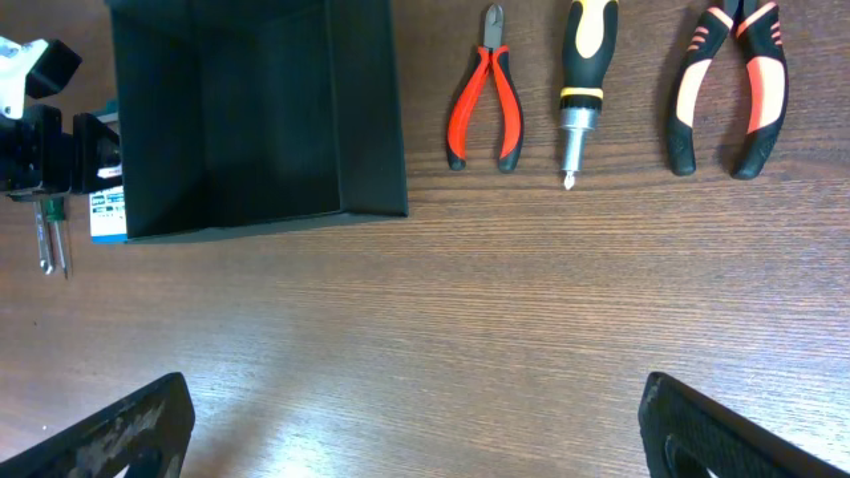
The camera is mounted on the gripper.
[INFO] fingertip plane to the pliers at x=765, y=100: 0.164 metres
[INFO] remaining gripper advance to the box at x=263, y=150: 0.297 metres
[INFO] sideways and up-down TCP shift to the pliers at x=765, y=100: 0.181 metres to the right and 0.044 metres up
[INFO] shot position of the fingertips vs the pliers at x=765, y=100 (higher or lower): lower
